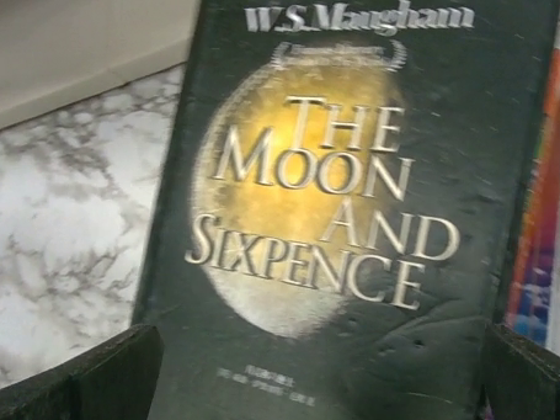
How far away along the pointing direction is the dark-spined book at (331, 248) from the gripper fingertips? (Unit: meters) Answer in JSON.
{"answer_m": 0.047}
